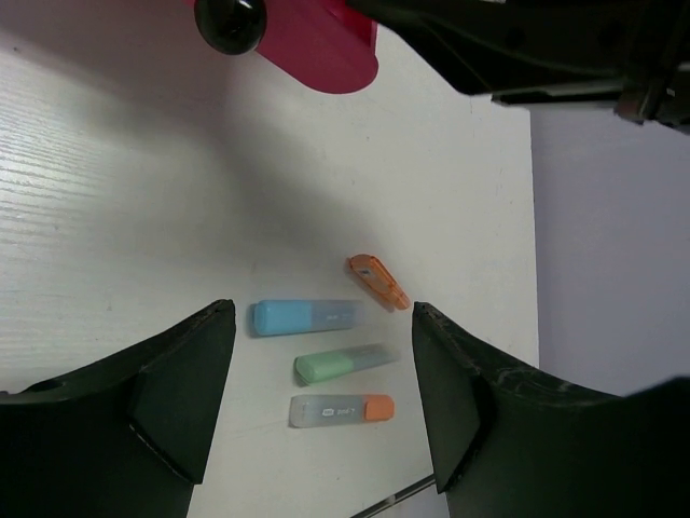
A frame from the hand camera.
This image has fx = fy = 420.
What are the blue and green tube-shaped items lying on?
a white table
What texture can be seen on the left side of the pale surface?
It has fine lines like wood grain.
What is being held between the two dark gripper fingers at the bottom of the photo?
nothing
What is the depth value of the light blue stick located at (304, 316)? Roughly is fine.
Roughly 31 centimeters.
